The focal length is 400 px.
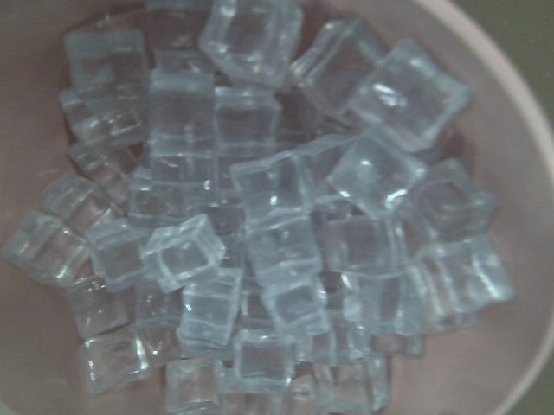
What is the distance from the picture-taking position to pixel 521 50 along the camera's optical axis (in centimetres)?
17.0

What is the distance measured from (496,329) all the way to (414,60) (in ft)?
0.319

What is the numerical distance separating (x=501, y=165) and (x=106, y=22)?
14.4 centimetres

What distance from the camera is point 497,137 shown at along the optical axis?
136 mm

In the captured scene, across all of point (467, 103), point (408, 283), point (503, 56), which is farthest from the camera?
point (503, 56)

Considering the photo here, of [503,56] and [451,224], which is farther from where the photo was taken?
[503,56]

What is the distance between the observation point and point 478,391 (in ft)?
0.476

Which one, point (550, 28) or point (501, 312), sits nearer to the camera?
point (501, 312)

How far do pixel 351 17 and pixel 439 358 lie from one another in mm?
128

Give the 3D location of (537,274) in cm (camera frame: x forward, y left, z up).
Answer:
(13.5, -8.7, -2.2)

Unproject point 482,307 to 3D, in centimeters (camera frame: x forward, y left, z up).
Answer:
(14.1, -7.2, -3.4)

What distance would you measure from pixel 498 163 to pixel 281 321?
9.8cm

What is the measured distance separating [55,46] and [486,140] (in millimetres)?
151

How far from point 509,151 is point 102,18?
0.146 metres

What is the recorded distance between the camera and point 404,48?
0.122 metres

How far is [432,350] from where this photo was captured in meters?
0.159

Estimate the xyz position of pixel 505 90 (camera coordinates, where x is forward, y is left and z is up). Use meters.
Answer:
(0.134, -0.077, 0.040)

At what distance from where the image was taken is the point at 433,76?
122 millimetres

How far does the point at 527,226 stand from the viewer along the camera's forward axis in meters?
0.135

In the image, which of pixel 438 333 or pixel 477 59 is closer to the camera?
pixel 477 59

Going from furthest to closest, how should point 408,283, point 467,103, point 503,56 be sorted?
1. point 503,56
2. point 408,283
3. point 467,103

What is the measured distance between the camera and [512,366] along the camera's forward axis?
13.9 centimetres

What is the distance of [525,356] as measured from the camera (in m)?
0.137
